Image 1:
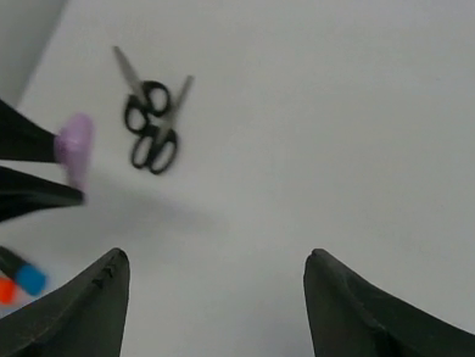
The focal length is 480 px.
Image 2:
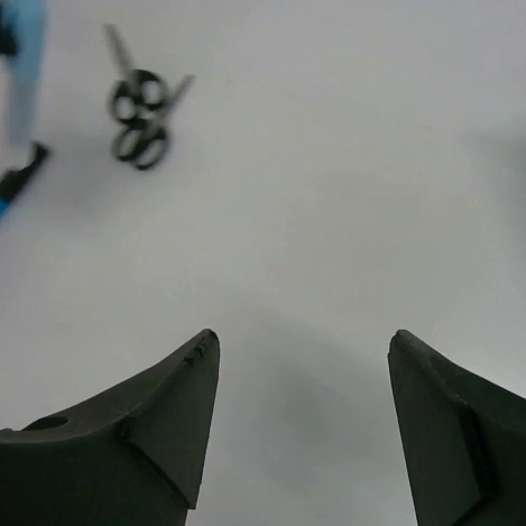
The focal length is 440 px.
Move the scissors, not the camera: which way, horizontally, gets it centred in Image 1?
Right
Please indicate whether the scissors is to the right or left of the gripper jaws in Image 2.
Left
